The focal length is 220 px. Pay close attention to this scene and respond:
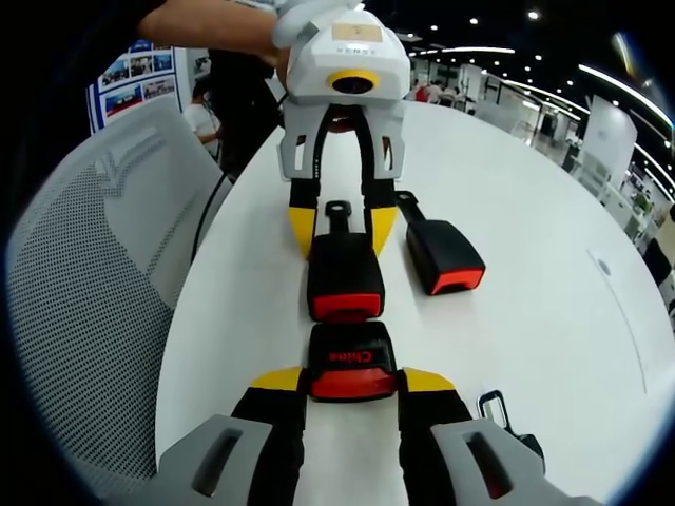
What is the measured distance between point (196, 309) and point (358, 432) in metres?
0.158

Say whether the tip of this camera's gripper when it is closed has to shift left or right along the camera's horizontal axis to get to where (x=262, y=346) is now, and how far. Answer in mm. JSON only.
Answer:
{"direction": "left", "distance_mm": 62}

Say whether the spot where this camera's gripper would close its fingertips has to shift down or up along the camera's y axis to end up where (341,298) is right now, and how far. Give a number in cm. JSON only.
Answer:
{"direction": "up", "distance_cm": 3.9}

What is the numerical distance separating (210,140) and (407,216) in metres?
1.608

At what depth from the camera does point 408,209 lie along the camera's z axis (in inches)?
9.45

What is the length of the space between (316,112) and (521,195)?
0.386m

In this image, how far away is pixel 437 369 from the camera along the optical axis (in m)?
0.130

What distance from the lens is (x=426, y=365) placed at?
0.133 meters

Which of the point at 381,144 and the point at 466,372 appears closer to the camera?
the point at 466,372

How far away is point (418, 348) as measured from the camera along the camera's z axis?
0.142 metres

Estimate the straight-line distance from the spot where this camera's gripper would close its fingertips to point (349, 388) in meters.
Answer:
0.027

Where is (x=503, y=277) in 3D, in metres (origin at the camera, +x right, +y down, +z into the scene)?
(0.157, 0.016, 0.181)

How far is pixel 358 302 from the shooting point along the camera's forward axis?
139 mm

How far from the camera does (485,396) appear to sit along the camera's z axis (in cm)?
11.1

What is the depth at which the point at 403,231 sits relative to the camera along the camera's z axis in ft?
0.737

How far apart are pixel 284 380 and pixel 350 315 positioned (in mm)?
65

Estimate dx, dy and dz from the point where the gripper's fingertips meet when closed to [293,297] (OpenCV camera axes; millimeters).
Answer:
(-44, -33, 45)

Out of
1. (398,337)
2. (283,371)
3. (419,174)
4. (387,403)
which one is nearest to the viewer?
(283,371)

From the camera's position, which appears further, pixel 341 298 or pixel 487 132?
pixel 487 132

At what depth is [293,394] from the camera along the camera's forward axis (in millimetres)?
76

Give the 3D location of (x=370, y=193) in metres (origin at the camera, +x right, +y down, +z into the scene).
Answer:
(0.020, -0.054, 0.172)

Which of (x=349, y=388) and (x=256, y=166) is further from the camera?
(x=256, y=166)

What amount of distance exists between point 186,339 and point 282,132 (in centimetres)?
55.3

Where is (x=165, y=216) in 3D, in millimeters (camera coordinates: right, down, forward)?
(-220, -55, 205)

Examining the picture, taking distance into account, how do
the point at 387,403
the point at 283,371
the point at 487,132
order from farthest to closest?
the point at 487,132
the point at 387,403
the point at 283,371

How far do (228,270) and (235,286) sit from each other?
0.023 m

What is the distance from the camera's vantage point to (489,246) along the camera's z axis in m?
0.211
